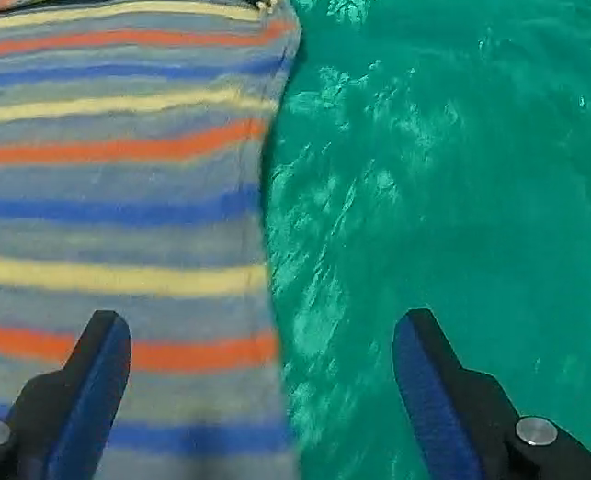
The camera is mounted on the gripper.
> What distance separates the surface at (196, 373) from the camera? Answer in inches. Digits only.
6.1
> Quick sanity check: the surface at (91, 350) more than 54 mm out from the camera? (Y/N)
Y
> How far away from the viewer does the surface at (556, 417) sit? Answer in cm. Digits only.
14.3
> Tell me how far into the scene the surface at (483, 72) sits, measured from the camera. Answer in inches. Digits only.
8.6
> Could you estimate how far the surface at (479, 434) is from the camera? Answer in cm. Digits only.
8.3
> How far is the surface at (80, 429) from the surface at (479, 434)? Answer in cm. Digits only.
6.4
